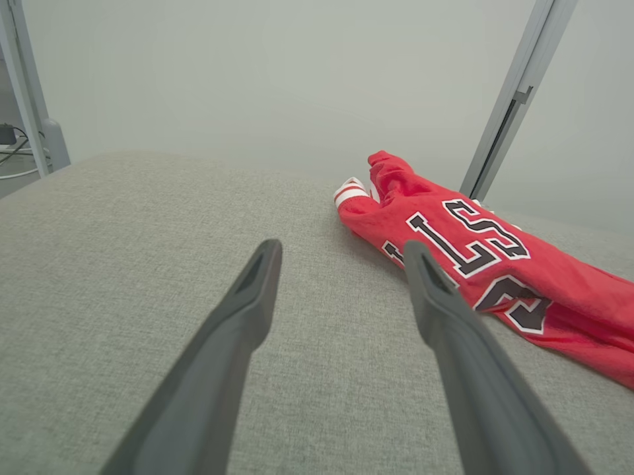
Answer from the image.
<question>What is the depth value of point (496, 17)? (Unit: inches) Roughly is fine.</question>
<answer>~21 in</answer>
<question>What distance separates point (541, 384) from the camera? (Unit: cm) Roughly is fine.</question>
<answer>~20 cm</answer>
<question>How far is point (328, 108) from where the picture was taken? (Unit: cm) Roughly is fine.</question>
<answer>~68 cm</answer>
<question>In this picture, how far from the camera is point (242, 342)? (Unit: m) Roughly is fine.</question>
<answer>~0.07 m</answer>
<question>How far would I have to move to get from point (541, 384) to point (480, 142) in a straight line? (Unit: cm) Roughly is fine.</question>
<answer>~59 cm</answer>
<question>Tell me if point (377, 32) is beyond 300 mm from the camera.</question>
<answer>Yes</answer>
